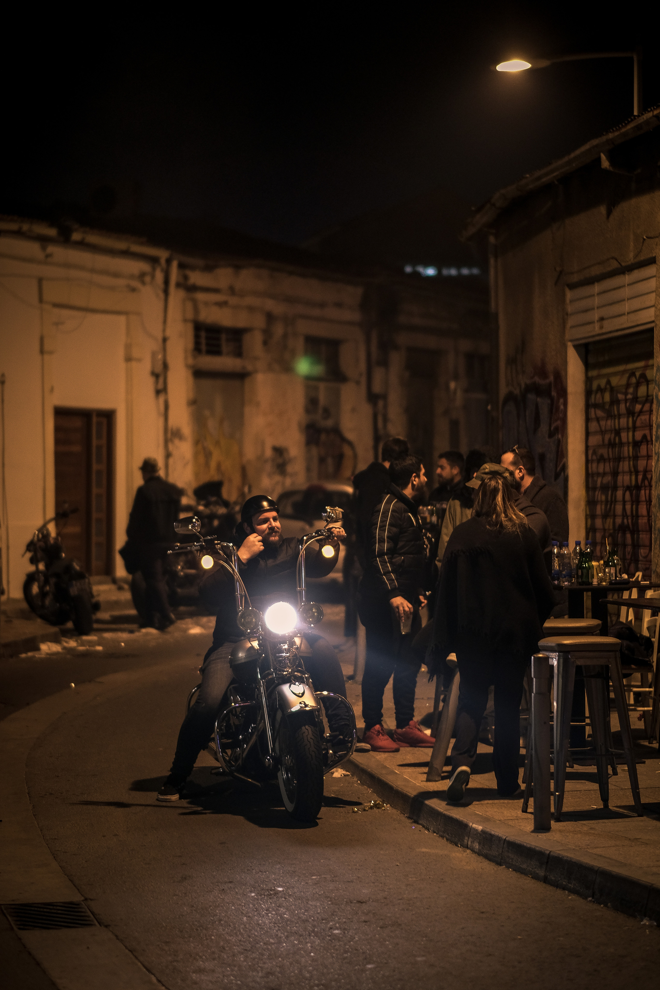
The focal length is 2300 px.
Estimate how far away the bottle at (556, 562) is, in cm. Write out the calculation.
Opposite edges: (556, 540), (555, 585)
Actual size ≈ 24.2 cm
Size in pixels = √((556 - 555)² + (585 - 540)²) = 45 px
Distance from the camera = focal length × actual size / size in pixels = 2300 × 24.2 / 45 = 1236.9 cm
